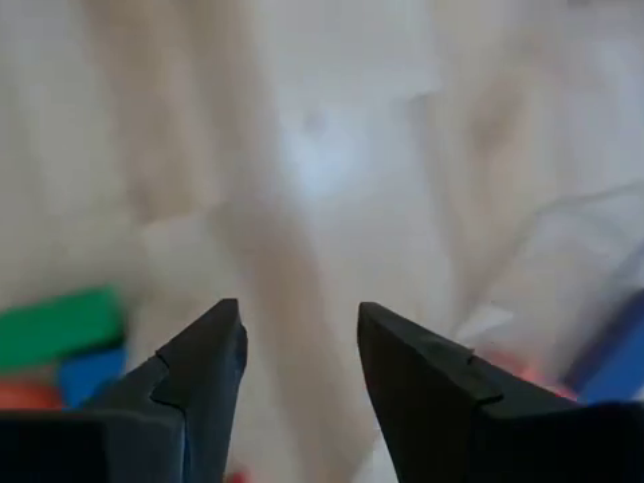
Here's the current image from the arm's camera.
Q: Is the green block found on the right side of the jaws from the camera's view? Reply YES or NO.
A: NO.
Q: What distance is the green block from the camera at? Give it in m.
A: 0.199
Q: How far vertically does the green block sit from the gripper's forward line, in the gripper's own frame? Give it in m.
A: down: 0.053
